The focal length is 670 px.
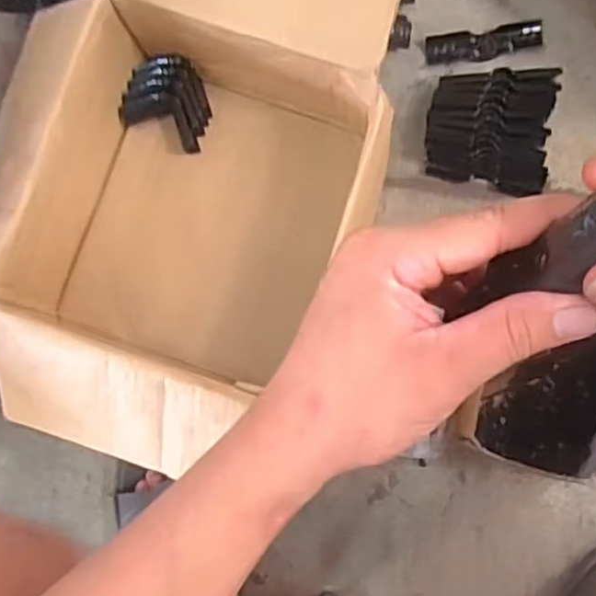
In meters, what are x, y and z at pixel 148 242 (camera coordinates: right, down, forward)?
(-0.159, -0.057, 0.752)

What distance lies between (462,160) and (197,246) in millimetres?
305

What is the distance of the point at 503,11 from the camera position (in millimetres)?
783

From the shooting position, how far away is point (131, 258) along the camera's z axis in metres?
0.753

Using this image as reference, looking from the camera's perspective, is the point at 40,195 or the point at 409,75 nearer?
the point at 40,195

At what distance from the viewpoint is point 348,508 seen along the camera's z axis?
692 millimetres

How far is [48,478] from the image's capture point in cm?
74.6

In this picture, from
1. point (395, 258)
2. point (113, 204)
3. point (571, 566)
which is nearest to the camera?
point (395, 258)

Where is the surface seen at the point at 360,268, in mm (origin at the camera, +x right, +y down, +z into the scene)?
(24, -11, 253)

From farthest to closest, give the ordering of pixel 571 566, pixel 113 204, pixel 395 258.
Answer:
pixel 113 204
pixel 571 566
pixel 395 258

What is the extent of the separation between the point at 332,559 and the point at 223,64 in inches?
21.06

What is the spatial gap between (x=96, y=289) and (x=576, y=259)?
617 mm

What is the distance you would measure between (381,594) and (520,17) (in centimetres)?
65.9

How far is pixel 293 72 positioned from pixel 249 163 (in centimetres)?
10.7

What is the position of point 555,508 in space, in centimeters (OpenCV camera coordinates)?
(27.1, 22.1, 66.9)

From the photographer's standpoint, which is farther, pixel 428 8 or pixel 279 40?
pixel 428 8

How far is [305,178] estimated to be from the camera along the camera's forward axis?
750 millimetres

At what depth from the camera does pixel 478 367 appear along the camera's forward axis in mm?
244

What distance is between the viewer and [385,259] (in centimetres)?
25.2

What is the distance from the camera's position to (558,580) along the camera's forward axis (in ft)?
2.157

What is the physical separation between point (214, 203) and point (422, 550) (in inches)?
17.19

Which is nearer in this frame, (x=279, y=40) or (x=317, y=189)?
(x=279, y=40)

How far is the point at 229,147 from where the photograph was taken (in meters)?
0.778
